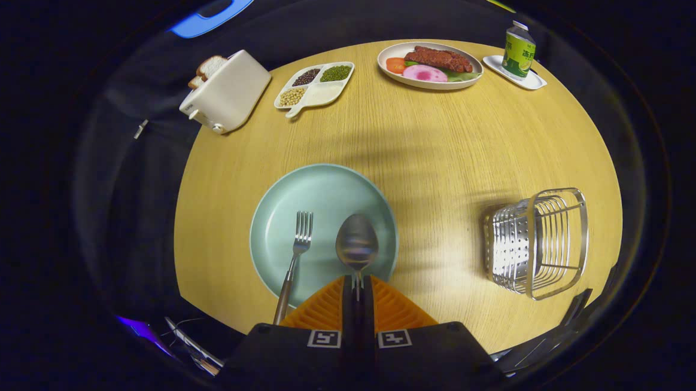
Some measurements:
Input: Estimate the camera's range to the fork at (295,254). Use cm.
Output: It's 23.9 cm away.
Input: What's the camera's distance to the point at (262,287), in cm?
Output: It's 25.4 cm away.
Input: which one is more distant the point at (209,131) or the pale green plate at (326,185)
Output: The point at (209,131) is the more distant one.
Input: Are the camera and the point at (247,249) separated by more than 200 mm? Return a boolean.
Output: True
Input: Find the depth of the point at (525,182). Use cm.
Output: About 17.9 cm from the camera.
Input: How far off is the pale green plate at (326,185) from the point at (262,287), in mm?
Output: Around 207 mm, point to point.
